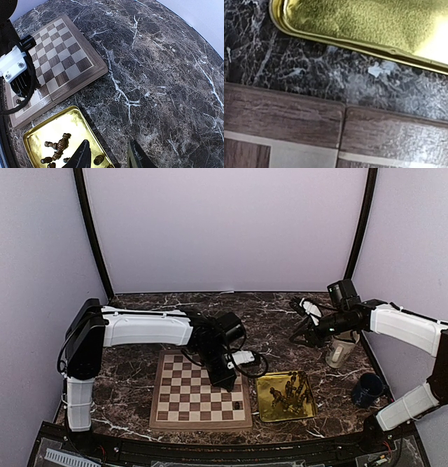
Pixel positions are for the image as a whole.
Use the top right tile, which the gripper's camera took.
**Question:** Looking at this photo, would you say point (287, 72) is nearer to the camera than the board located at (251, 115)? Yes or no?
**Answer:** no

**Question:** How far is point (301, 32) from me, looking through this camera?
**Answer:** roughly 12.4 cm

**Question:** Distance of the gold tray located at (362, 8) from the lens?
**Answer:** roughly 12.6 cm

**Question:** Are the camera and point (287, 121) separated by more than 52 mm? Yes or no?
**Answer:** yes

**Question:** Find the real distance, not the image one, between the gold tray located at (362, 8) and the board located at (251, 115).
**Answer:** roughly 7.5 cm

